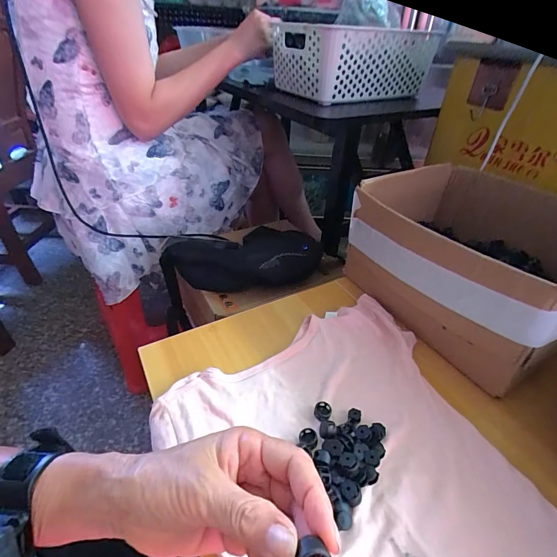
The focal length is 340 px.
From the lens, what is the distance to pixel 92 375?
982 mm

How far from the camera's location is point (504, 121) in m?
0.50

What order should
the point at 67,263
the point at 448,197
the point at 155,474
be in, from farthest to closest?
the point at 67,263, the point at 448,197, the point at 155,474

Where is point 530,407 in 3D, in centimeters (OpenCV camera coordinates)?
(26.5, 13.6, 35.4)

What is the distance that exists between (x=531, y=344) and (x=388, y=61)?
1.792ft

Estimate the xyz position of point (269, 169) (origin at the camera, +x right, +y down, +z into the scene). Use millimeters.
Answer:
(-27, -328, 1011)

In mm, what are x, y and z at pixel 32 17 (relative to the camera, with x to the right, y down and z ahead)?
(-387, -412, 528)

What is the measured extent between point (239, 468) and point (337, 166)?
63.2 centimetres

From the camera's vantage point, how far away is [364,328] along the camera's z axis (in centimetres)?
42.8

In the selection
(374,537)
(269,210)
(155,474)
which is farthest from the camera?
(269,210)

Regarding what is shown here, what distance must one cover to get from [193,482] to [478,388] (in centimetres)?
33.5

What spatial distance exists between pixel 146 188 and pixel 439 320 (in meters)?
0.58

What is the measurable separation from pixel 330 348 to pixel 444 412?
13.6cm

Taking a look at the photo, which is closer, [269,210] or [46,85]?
[46,85]

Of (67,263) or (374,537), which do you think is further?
(67,263)

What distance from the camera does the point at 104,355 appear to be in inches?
40.66

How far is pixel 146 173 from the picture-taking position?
26.11 inches

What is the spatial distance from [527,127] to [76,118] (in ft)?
2.39

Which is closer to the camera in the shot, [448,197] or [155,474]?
[155,474]

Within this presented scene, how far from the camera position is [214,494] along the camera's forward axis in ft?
0.57

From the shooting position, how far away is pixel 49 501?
0.21 m

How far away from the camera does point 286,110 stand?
0.66 meters

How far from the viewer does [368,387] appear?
363mm
